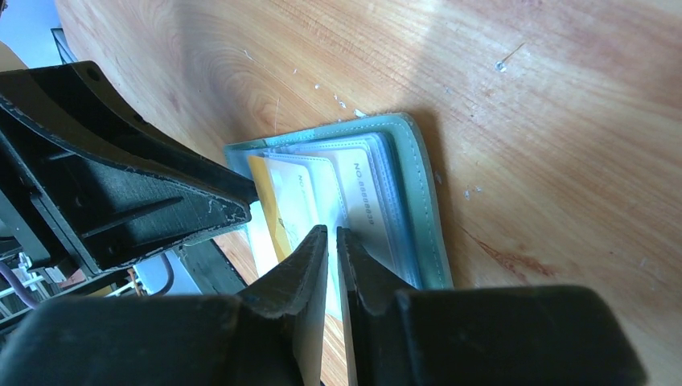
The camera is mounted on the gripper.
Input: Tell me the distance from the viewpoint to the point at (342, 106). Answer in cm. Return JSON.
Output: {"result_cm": 13.9}
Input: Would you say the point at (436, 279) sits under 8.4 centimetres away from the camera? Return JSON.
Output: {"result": false}
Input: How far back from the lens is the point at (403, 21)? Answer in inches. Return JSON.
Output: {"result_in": 4.2}
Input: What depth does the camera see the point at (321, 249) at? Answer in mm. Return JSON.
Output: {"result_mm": 115}
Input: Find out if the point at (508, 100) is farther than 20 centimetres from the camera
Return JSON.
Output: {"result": false}
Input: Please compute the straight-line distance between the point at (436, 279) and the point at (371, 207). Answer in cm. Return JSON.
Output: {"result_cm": 3.5}
